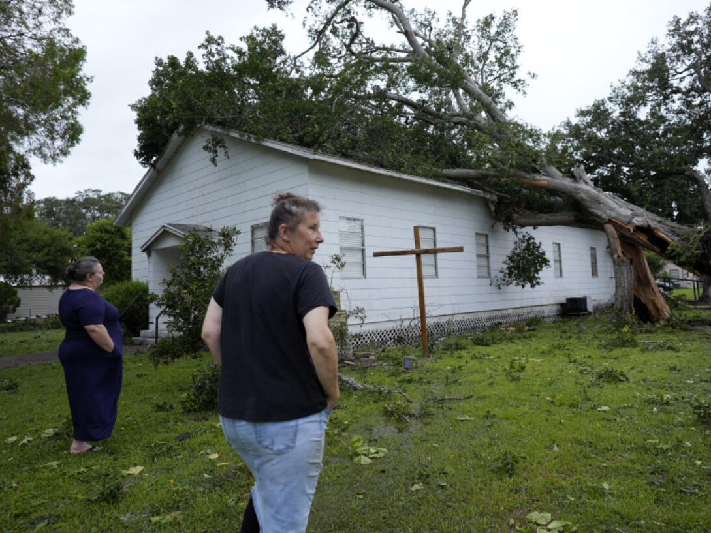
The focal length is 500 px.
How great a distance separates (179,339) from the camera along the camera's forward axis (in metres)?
7.93

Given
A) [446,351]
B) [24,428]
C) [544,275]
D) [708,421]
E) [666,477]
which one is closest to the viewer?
[666,477]

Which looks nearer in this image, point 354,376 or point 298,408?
point 298,408

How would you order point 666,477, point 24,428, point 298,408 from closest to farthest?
point 298,408
point 666,477
point 24,428

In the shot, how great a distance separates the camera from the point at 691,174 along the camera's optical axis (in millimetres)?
20464

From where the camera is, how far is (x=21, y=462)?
4.95 m

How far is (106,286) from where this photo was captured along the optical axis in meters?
25.6

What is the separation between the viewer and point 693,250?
1189 centimetres

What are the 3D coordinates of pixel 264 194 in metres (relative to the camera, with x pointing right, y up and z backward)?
(-2.26, 1.78, -12.43)

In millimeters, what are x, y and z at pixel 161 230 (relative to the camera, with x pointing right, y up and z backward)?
(-5455, 1011, -14178)

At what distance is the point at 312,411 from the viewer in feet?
7.17

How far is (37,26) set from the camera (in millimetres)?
10910

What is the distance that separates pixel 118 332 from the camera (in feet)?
17.8

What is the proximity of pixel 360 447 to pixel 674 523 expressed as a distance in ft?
8.21

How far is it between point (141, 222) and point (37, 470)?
13.8 metres

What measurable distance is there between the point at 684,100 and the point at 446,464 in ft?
80.5

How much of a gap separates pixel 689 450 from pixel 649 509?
132 centimetres

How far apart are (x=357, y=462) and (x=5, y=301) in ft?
97.3

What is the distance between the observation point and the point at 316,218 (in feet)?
8.30

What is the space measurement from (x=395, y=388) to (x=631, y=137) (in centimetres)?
1913

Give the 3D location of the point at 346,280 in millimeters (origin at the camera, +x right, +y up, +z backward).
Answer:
(-209, -331, -11567)

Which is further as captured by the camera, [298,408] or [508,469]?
[508,469]

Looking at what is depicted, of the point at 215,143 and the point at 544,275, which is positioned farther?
the point at 544,275
